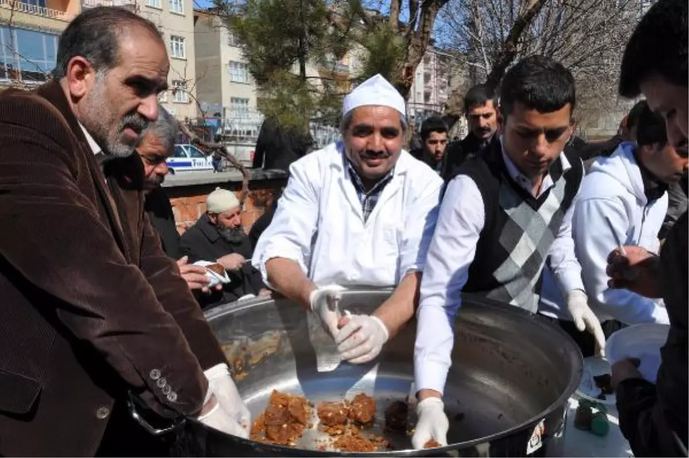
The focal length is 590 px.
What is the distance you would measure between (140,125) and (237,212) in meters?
2.23

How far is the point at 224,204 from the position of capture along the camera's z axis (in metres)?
3.47

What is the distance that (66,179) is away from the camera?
1057 mm

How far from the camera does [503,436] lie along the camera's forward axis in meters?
0.97

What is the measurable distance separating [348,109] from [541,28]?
980 cm

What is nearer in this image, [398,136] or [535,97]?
[535,97]

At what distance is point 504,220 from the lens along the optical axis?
5.82 ft

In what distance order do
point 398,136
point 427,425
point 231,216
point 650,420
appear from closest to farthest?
point 650,420, point 427,425, point 398,136, point 231,216

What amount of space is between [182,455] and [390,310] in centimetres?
76

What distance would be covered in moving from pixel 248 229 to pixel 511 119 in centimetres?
394

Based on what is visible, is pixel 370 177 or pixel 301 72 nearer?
pixel 370 177

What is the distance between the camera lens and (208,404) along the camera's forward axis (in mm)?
1224

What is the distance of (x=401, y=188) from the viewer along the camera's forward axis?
2068 mm

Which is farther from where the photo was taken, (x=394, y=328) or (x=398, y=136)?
(x=398, y=136)

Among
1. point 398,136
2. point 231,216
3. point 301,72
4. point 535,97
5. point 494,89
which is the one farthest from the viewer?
point 494,89

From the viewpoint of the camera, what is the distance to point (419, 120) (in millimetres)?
20547

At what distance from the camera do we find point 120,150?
4.38 feet

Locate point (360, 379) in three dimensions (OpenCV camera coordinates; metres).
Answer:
(0.06, 0.51, 2.01)

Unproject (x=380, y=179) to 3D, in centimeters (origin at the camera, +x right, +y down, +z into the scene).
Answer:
(13, -18, 209)

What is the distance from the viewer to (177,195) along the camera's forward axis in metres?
4.45

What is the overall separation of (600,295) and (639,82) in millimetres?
1127

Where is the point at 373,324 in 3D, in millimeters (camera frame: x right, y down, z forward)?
(80, 265, 1633)

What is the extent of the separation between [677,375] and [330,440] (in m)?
1.05
